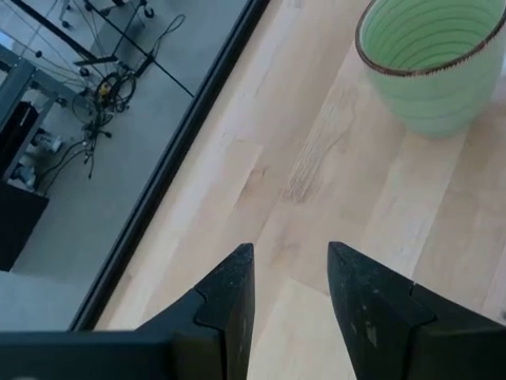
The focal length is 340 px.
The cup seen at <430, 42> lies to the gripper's right.
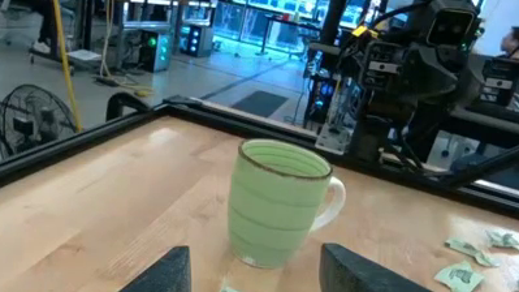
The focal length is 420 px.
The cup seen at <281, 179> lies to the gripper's right.
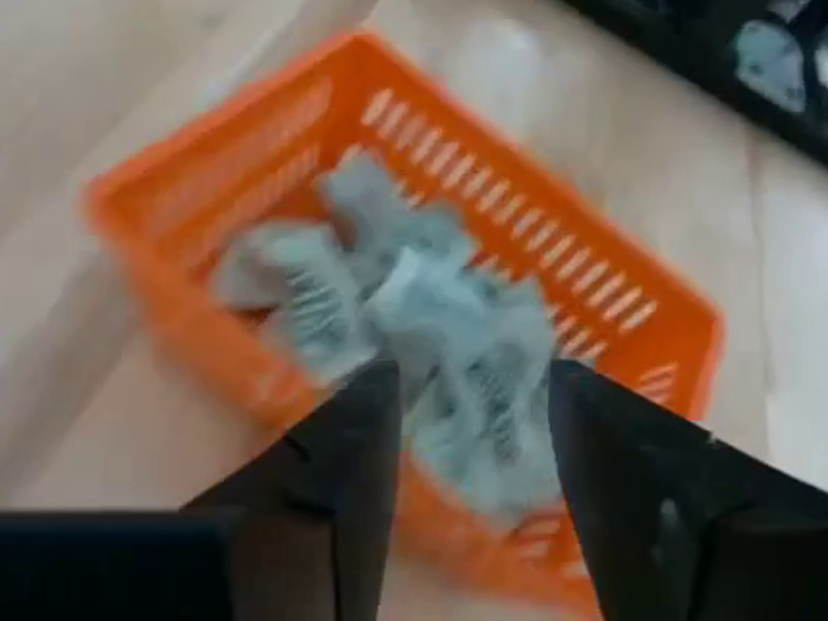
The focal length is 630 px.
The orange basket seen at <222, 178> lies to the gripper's left.
